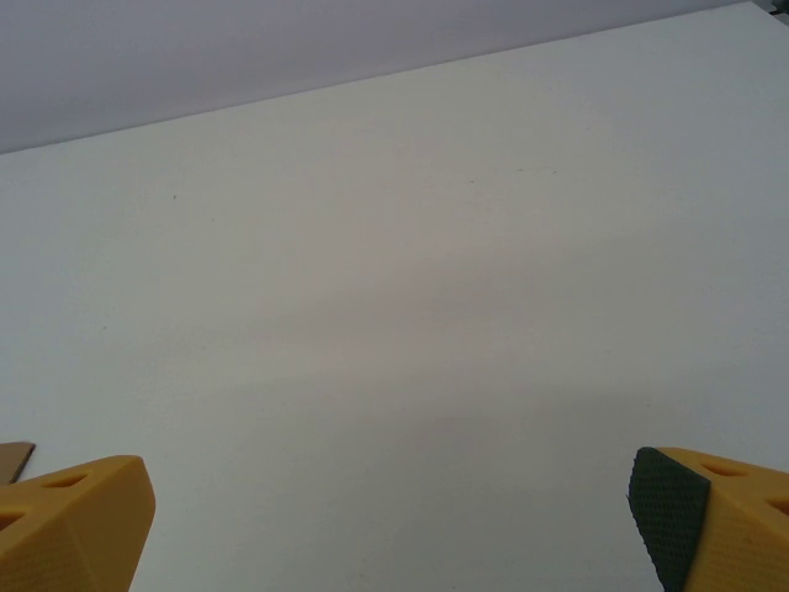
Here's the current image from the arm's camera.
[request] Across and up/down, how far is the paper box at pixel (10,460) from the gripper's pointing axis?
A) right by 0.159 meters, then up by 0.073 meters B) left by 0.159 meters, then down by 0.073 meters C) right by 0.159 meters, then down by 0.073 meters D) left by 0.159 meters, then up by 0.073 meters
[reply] B
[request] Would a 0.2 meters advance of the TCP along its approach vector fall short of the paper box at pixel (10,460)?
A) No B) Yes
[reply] A
